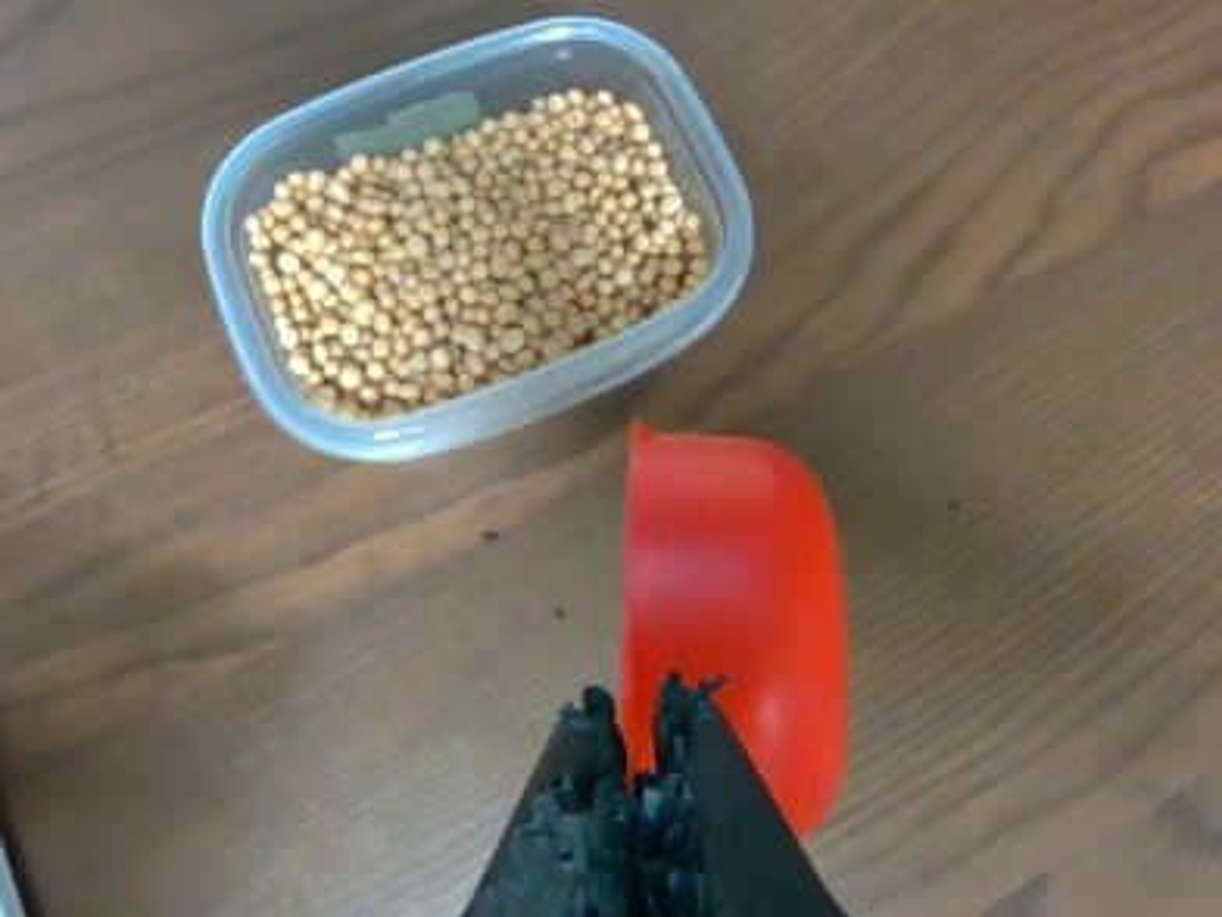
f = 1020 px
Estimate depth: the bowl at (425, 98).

12.8 in

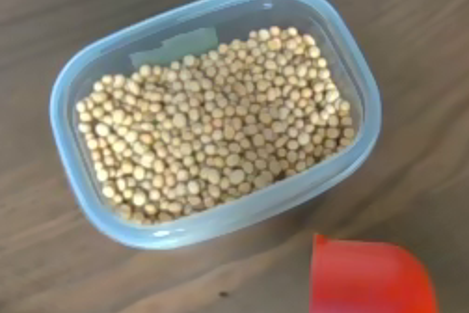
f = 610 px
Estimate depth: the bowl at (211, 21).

12.8 in

